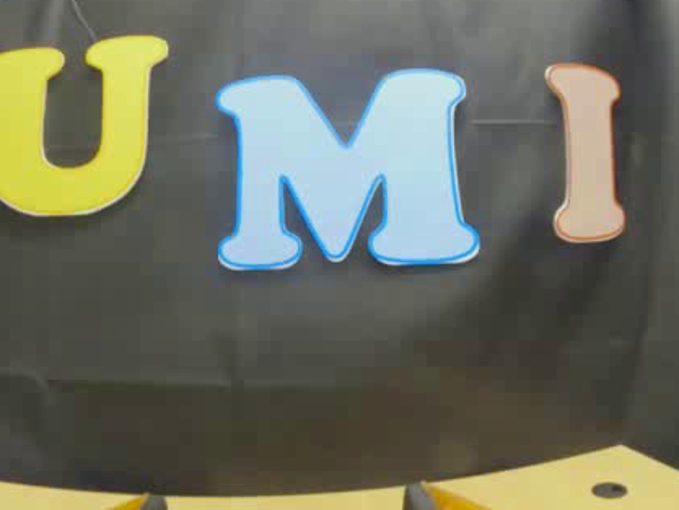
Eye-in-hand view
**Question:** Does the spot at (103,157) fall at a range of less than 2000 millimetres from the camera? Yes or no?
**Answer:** yes

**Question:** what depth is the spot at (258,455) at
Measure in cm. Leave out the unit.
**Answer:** 73.5

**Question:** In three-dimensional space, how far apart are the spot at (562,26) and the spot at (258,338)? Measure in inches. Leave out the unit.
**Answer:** 33.7

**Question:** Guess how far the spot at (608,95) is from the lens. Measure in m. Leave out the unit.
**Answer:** 0.848

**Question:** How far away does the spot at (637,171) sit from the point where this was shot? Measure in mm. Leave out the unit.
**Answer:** 847

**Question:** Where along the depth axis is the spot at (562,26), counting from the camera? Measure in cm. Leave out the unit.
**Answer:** 84.9

